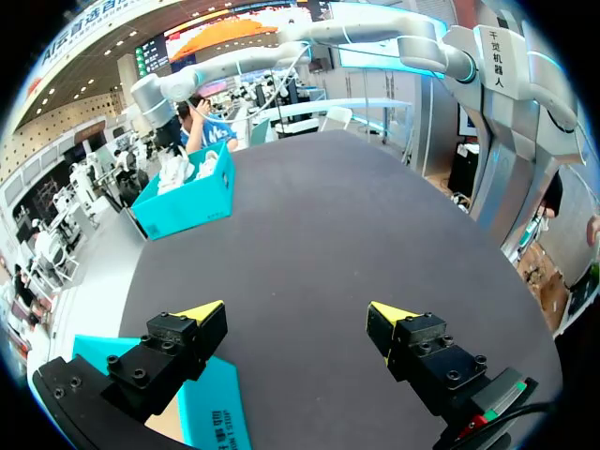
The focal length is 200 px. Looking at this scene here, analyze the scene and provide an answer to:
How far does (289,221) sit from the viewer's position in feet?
1.627

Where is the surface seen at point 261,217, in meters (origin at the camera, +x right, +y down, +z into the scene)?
(-0.099, -0.034, 0.529)

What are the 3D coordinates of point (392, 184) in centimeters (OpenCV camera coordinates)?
(29.5, -14.2, 56.0)

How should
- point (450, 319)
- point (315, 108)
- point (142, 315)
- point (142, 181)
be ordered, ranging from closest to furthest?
point (450, 319) → point (142, 315) → point (142, 181) → point (315, 108)

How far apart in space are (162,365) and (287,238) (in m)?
0.411

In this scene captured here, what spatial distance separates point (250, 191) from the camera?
0.642 m

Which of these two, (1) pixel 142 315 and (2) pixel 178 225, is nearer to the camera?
(1) pixel 142 315

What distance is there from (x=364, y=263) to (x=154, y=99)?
737 millimetres

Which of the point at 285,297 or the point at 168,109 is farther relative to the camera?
the point at 168,109

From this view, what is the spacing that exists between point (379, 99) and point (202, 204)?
2828 mm

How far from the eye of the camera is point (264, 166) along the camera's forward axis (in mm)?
785

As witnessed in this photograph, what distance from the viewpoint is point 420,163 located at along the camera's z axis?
1.808m

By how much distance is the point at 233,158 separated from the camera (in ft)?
3.079

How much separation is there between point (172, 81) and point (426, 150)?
221.1 cm

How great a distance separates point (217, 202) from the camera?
519 millimetres

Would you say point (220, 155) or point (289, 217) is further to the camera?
point (220, 155)

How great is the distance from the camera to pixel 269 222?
1.656 ft

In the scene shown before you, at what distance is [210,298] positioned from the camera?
0.355m

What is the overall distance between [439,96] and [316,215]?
194.2cm

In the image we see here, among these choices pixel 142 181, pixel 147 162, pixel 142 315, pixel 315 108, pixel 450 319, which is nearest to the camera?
pixel 450 319

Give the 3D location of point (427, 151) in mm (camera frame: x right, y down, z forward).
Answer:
(1367, -824, 1643)

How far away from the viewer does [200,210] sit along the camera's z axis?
0.518m

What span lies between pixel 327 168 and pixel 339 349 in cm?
59.1
